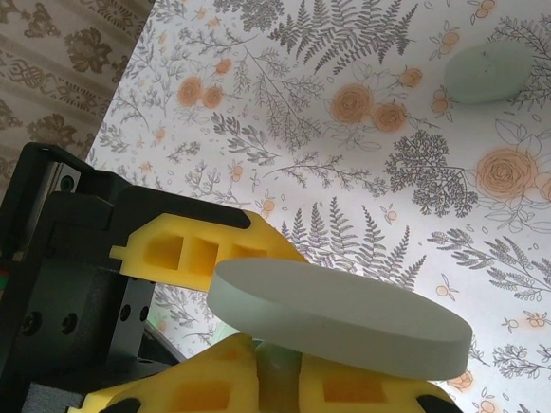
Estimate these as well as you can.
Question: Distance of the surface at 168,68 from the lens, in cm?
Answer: 49.7 centimeters from the camera.

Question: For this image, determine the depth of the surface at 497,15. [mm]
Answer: 309 millimeters or so.

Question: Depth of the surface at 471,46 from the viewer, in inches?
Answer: I'd say 12.4 inches.

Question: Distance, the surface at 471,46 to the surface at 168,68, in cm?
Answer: It's about 36.3 centimeters.

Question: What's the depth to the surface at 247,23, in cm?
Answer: About 44.1 centimeters from the camera.

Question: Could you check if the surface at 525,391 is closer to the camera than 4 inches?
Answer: No.

